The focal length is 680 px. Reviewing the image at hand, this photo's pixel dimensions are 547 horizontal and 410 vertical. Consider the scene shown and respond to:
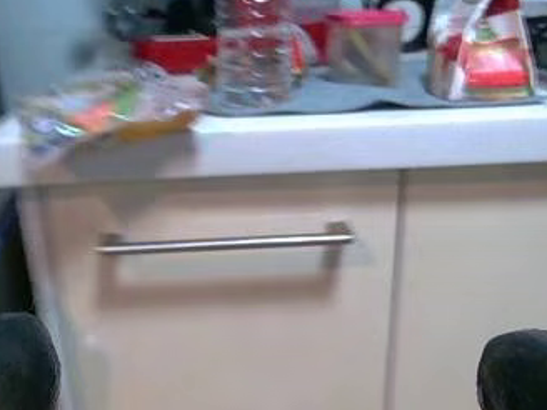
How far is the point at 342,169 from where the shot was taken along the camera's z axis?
1.763 ft

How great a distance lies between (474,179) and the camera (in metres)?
0.56

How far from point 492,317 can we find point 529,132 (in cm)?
16.3

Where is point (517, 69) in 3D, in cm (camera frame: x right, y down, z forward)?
(19.6, -10.8, 58.4)

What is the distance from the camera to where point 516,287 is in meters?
0.60

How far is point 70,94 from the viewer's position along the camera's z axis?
20.71 inches

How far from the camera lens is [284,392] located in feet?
2.01

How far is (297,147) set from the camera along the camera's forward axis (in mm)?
529

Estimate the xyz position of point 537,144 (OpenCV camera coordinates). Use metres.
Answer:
(0.202, -0.045, 0.551)

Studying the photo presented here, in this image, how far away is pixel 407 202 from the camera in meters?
0.56

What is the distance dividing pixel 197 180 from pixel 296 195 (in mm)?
78

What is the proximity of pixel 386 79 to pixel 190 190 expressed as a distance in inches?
9.07

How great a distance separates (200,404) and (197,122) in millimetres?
256

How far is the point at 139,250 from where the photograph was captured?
533 millimetres

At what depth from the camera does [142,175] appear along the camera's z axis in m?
0.52

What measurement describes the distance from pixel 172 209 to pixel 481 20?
0.31 metres

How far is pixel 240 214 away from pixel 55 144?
6.01 inches

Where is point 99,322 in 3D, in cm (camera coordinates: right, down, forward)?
(-14.9, 10.0, 56.6)
